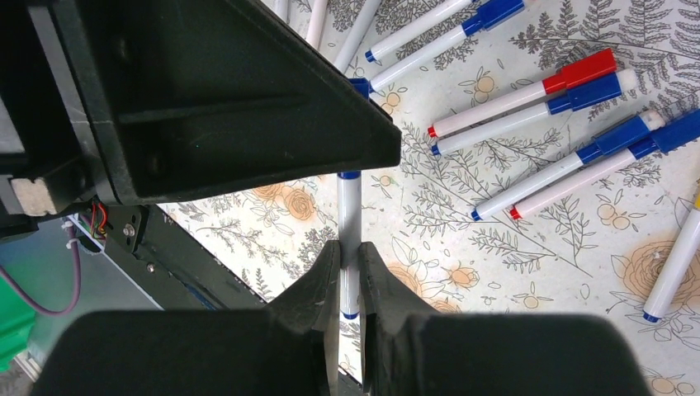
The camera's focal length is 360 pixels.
Where does the slim white pen barrel at (518, 98) sit, left or right, with respect to the gripper?
right
What is the lateral distance, with direction, from the gripper tips to the blue cap at (601, 90), in mm? Just the number. Use signs: + is right.
+133
